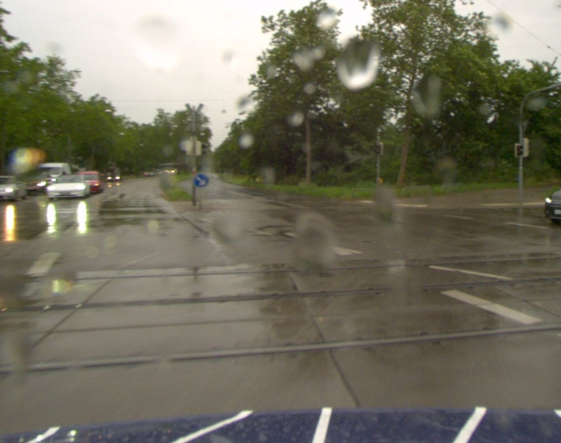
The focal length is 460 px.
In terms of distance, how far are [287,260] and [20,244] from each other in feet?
20.8

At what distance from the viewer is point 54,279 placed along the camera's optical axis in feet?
24.9

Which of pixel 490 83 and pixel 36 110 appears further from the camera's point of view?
pixel 36 110

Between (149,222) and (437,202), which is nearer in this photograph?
(149,222)

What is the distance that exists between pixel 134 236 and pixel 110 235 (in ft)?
1.84

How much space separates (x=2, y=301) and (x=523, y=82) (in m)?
33.4

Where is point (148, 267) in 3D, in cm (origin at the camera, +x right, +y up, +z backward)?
(-219, -75, -822)

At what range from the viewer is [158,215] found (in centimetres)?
1677

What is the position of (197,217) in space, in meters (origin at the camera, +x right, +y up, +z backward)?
(-2.64, 0.18, -15.76)

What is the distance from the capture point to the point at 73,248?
10285 mm

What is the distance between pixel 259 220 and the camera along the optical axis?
14956 millimetres

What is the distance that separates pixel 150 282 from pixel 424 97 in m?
27.8

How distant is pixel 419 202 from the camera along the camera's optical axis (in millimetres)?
23028

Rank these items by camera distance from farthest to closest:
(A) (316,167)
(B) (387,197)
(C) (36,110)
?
1. (C) (36,110)
2. (A) (316,167)
3. (B) (387,197)

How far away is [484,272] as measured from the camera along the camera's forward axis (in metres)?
7.47

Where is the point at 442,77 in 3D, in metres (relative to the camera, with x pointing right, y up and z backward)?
(9.22, 8.09, -24.13)

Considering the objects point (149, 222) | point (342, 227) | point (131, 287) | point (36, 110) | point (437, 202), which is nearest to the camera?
point (131, 287)

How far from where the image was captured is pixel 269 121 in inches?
1603

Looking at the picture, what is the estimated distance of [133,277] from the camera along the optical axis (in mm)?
7570

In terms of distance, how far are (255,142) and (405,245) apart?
124 ft

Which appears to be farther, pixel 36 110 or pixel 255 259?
pixel 36 110

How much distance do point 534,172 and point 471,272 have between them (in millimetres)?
28807

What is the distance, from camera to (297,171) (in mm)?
48656
